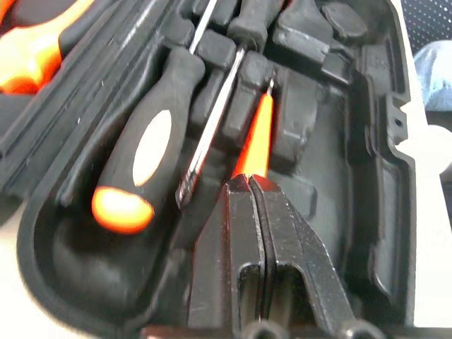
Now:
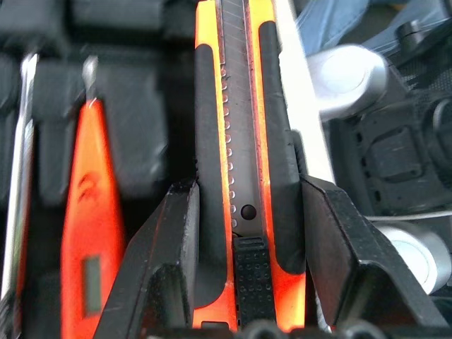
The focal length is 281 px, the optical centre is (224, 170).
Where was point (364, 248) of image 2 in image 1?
on the gripper
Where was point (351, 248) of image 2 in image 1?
on the gripper
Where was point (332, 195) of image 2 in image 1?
on the gripper
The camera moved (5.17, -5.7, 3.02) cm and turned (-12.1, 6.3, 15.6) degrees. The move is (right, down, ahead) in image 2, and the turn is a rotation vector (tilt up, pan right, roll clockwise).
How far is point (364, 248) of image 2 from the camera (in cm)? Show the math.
Match in image 1: it moves with the camera, so can't triangulate
Estimated depth ≈ 6.2 cm
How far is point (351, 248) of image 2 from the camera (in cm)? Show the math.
Match in image 1: it moves with the camera, so can't triangulate
Estimated depth ≈ 6.2 cm
